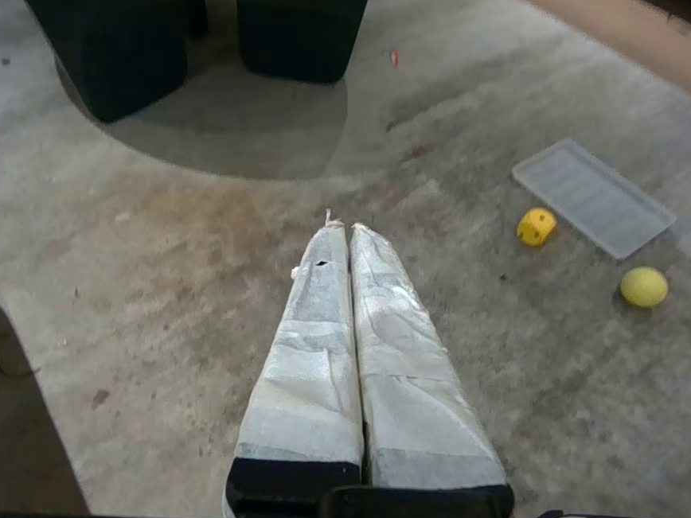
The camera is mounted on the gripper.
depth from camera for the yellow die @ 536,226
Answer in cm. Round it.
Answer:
Around 94 cm
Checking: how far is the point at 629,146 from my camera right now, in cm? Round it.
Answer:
Around 119 cm
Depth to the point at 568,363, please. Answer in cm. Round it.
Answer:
Around 84 cm
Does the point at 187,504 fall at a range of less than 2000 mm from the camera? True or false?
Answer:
True
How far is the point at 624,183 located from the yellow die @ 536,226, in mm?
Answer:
Around 288 mm
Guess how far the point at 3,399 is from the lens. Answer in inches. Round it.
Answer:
Around 27 in
